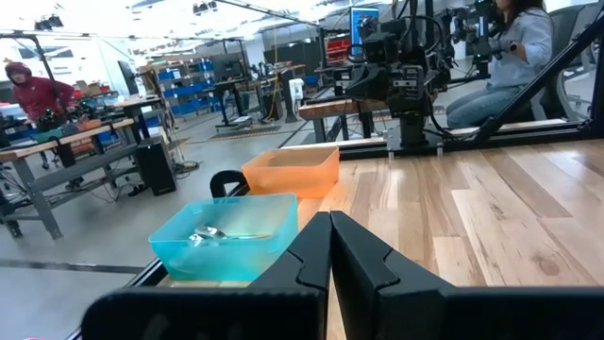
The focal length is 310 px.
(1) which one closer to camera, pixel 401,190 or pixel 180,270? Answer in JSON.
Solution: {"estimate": "pixel 180,270"}
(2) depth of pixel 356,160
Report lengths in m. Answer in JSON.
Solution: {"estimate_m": 0.75}
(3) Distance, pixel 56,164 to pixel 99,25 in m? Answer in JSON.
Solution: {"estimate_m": 2.41}
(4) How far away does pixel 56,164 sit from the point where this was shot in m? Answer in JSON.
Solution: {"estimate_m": 3.41}
